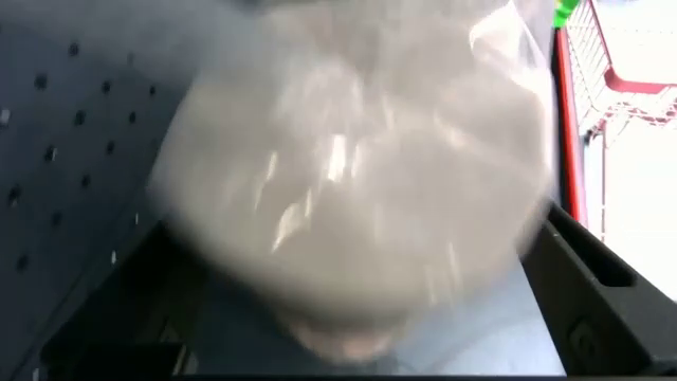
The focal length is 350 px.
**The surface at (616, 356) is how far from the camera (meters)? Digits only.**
0.072

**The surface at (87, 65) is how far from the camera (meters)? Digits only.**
0.194

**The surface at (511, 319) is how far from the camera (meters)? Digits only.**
0.218

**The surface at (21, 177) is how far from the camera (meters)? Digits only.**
0.169

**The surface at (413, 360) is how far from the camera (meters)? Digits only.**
0.215

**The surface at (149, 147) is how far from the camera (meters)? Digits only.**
0.236

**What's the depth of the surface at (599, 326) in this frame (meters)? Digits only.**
0.076

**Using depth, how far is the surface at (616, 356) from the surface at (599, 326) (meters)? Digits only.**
0.006

